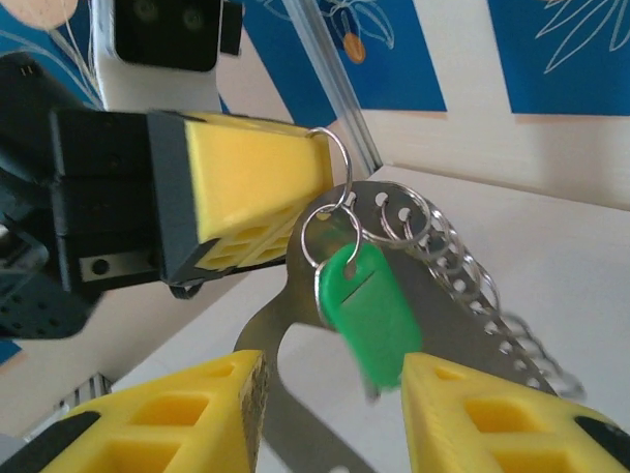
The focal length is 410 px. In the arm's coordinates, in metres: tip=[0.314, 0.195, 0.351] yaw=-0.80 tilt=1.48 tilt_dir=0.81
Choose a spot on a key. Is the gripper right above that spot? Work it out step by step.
Key: pixel (367, 312)
Where the gripper would land: below the picture
Error right in the picture ≈ 0.008 m
Error up in the picture ≈ 0.017 m
Picture right, in the arm's axes = (cos(yaw), sin(yaw)) = (cos(-0.80), sin(-0.80)) = (0.697, -0.717)
Picture up, in the arm's axes = (-sin(yaw), cos(yaw)) = (0.717, 0.697)
Move = error right × picture right + error up × picture up = 0.008 × (0.697, -0.717) + 0.017 × (0.717, 0.697) = (0.018, 0.006) m
Goal = tip + move = (0.314, 0.195) + (0.018, 0.006) = (0.332, 0.201) m
Distance to move = √(0.018² + 0.006²) = 0.019 m
Lined up (within 0.02 m)? 0.019 < 0.02, so yes
